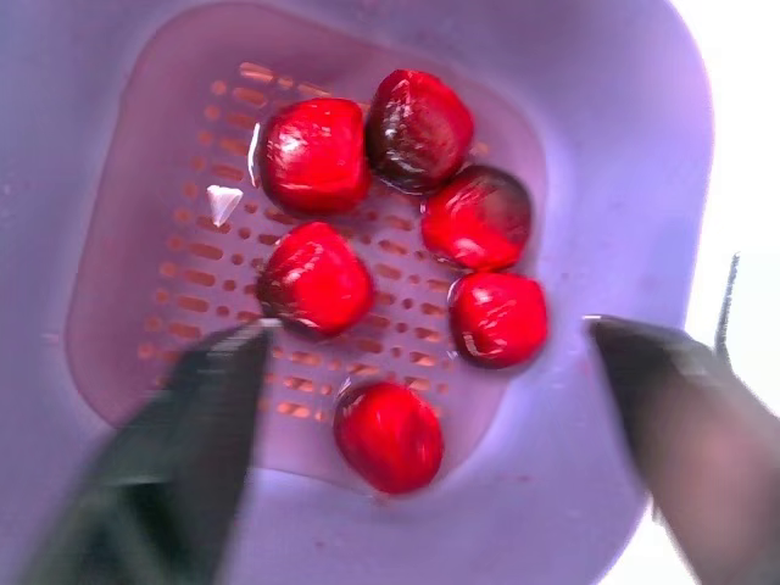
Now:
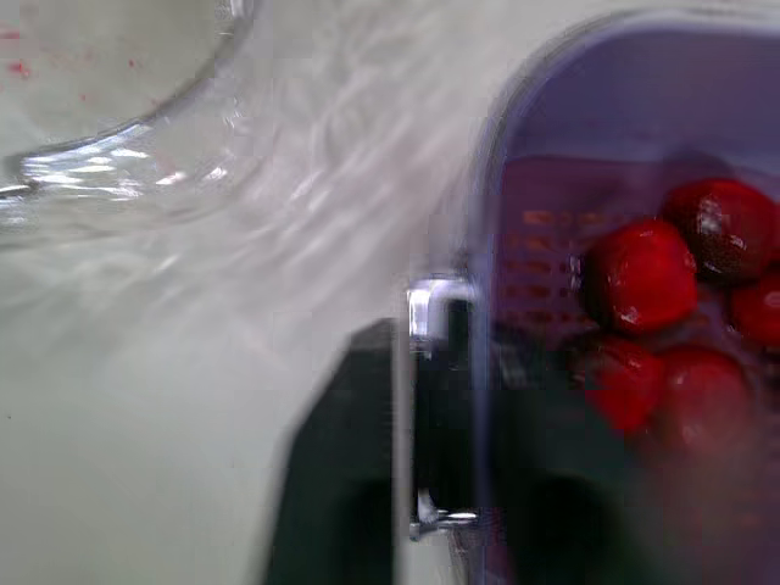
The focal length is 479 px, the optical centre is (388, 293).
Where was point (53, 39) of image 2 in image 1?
out of view
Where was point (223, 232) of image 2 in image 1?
out of view
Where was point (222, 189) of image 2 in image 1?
out of view
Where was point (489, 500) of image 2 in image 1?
on the gripper
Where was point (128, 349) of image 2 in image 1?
out of view
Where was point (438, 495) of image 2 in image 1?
moved
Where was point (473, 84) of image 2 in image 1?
out of view
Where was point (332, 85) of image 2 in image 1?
out of view
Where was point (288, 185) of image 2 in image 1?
out of view
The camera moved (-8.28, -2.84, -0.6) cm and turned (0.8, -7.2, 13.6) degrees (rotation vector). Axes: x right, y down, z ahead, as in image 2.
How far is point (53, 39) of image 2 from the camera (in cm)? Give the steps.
Match in image 1: out of view, so can't triangulate
Depth by eye: about 15.7 cm
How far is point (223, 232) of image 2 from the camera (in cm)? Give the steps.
Match in image 1: out of view, so can't triangulate
Depth by eye: about 16.2 cm
